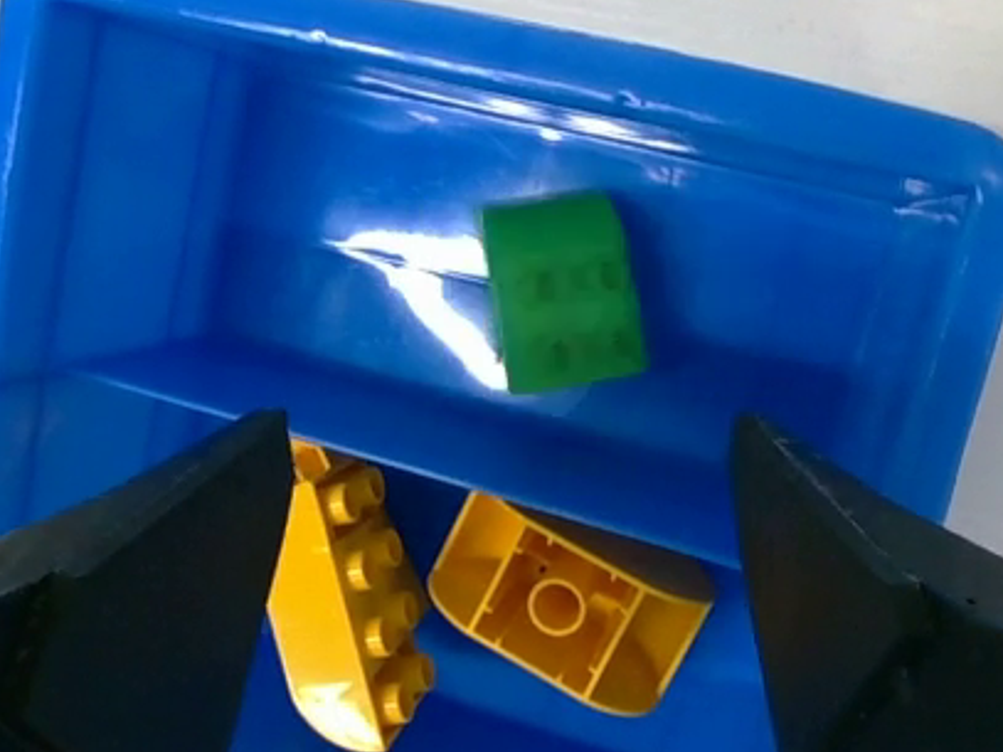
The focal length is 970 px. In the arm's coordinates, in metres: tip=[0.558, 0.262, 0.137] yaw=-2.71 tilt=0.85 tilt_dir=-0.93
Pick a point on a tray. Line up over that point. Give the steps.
Tray: pixel (6, 343)
Spot straight below the gripper: (599, 379)
Error right in the picture ≈ -0.117 m
Error up in the picture ≈ 0.009 m
Picture right, in the arm's axes = (cos(yaw), sin(yaw)) = (cos(-2.71), sin(-2.71)) = (-0.908, -0.418)
Picture up, in the arm's axes = (-sin(yaw), cos(yaw)) = (0.418, -0.908)
Move = error right * picture right + error up * picture up = -0.117 * (-0.908, -0.418) + 0.009 * (0.418, -0.908) = (0.110, 0.041) m
Goal = tip + move = (0.558, 0.262) + (0.110, 0.041) = (0.668, 0.303) m
Length of the move = sqrt(0.110^2 + 0.041^2) = 0.117 m
Lined up before moving (within 0.02 m)? 0.117 >= 0.02, so no
